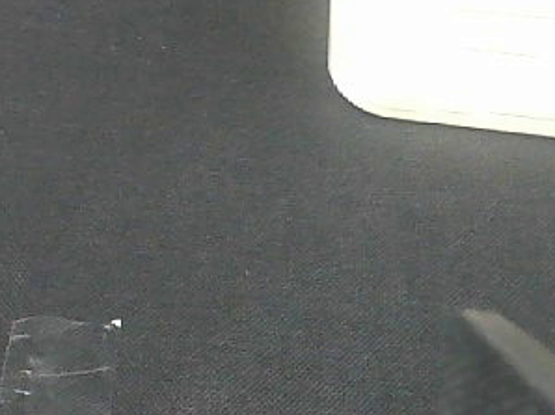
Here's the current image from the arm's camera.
point [354, 395] or point [522, 166] nearer camera:
Point [354, 395].
point [86, 116] distance from lens:
44 cm.
estimated 3D distance, point [224, 120] to point [522, 166]:
14 cm.
range to point [295, 179]:
44 cm.
point [142, 69] depth estimate:
47 cm.
